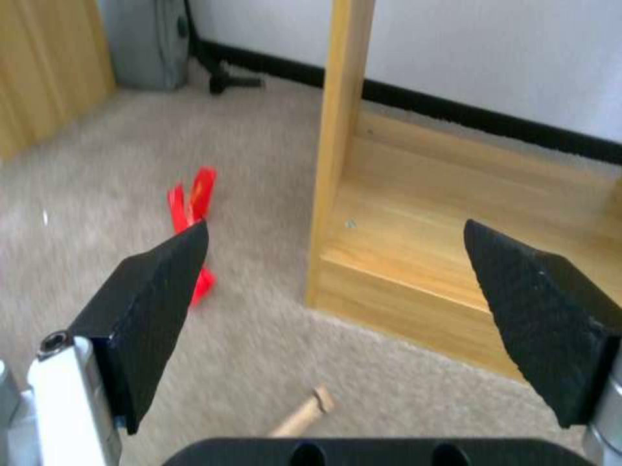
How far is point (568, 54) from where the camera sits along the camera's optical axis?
0.80 metres

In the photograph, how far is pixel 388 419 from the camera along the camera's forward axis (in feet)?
1.49

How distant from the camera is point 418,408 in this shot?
47.3cm

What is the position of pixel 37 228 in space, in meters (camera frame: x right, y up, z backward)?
(-0.494, 0.005, -0.568)

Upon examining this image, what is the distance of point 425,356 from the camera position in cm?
52.0

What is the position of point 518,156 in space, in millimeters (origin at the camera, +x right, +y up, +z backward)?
(468, 127, -700)

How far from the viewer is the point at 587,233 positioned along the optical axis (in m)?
0.56

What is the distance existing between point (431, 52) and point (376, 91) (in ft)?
0.56

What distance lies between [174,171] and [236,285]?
0.29 m

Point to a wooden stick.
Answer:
(301, 413)

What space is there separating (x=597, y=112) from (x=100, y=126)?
130.5 centimetres

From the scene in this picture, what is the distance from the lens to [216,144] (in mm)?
796

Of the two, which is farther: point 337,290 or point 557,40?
point 557,40

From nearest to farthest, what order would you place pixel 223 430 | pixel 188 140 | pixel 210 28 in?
pixel 223 430
pixel 188 140
pixel 210 28

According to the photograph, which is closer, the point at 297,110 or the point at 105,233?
the point at 105,233

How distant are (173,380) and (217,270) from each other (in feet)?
0.54

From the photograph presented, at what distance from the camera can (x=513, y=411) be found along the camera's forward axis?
490mm

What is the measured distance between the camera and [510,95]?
2.897 feet

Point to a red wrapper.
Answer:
(191, 214)
